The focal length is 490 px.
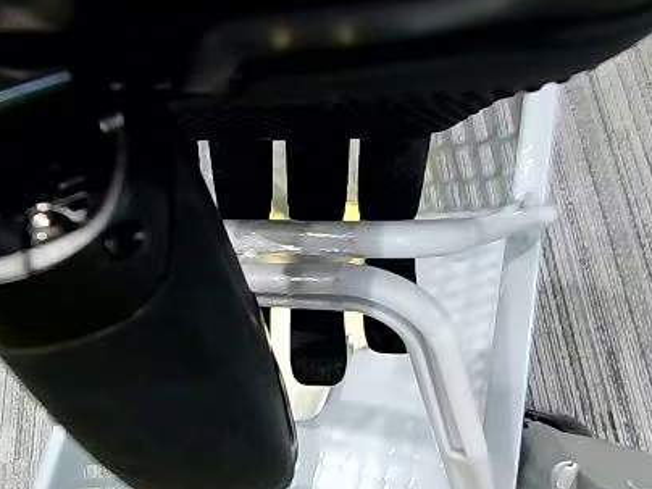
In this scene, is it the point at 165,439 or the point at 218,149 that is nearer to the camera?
the point at 165,439

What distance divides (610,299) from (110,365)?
2.108 ft

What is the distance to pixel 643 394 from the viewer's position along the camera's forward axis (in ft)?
1.816

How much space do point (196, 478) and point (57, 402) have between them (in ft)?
0.097

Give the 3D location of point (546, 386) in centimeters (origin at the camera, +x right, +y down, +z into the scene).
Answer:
(25.0, 16.4, 57.5)

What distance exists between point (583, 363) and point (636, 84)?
36.7 centimetres

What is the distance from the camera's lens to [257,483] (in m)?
0.087

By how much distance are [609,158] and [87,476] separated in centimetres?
66.7

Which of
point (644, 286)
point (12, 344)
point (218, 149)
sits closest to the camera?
point (12, 344)

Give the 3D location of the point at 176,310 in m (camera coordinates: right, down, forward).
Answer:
(-0.020, 0.009, 0.062)

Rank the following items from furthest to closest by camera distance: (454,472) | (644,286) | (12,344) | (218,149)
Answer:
1. (644,286)
2. (454,472)
3. (218,149)
4. (12,344)

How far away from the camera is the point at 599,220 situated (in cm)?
62.9

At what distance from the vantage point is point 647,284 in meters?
0.592

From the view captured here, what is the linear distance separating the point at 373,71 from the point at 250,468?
6.9 cm

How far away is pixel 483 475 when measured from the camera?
6.53 inches

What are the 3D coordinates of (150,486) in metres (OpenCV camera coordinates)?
(-0.031, 0.043, 0.080)

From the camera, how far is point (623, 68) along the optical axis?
692 mm

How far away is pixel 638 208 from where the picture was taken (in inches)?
24.55

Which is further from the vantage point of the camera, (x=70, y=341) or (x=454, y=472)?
(x=454, y=472)

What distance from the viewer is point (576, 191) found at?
2.125ft

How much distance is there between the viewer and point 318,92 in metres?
0.062

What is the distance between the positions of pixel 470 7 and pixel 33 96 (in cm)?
4.8
